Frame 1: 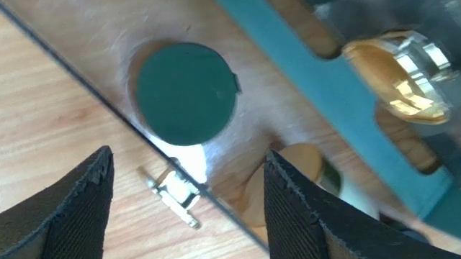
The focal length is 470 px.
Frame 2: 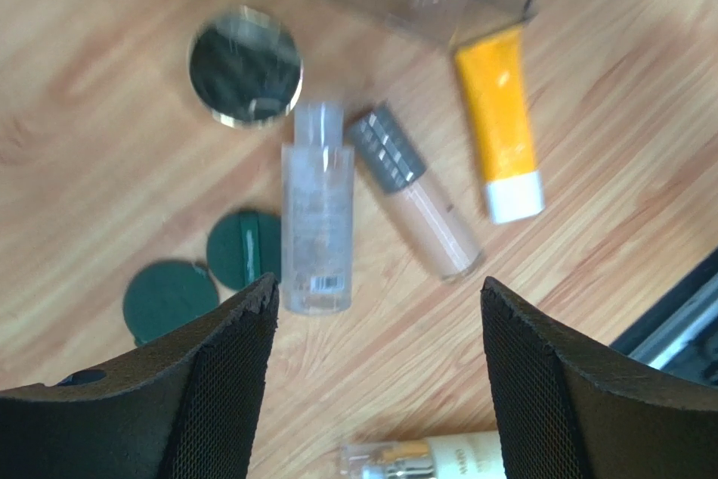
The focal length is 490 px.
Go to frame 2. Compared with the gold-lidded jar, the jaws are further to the right in the image.
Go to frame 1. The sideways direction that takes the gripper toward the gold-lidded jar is right.
